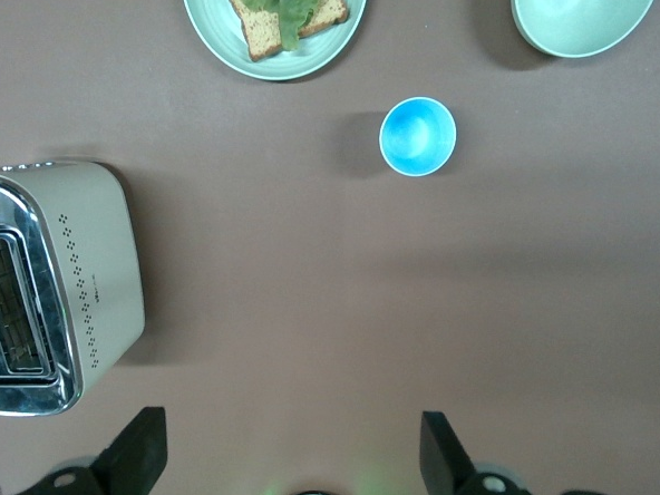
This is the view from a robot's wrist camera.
shift to point the jaws at the toaster = 0.246 metres to the left and 0.005 metres up.
jaw tips to the toaster forward along the gripper's axis = 0.247 metres.
